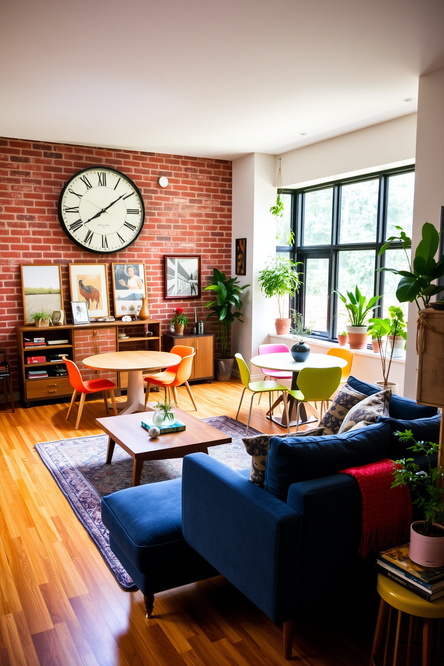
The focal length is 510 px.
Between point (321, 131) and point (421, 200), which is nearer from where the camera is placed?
point (421, 200)

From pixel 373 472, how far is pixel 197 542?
33.3 inches

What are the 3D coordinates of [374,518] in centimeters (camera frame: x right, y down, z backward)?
(63, 77, -209)

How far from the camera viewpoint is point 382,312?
225 inches

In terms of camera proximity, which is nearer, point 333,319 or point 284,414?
point 284,414

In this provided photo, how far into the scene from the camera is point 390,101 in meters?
4.47

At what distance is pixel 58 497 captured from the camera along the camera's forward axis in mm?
3631

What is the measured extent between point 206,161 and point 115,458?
4434 mm

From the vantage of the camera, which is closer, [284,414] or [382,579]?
[382,579]

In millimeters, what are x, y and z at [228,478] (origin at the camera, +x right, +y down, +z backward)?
(28, 636, -2221)

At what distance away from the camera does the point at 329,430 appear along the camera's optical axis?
3156 mm

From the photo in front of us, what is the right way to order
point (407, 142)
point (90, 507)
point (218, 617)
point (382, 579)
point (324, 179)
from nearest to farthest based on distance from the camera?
point (382, 579)
point (218, 617)
point (90, 507)
point (407, 142)
point (324, 179)

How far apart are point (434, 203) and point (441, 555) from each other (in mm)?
2840

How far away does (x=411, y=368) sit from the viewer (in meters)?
4.21

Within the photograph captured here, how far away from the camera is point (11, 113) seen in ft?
15.8

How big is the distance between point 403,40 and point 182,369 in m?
3.38

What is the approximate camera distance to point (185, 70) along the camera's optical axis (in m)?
3.70

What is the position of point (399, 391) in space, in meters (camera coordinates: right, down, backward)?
(1.77, 0.59, -5.10)

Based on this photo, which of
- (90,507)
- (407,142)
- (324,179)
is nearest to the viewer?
(90,507)

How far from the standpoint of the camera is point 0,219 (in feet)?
19.1

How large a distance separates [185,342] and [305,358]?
224 cm

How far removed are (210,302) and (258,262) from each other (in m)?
0.89

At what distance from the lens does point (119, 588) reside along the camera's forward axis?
259 centimetres
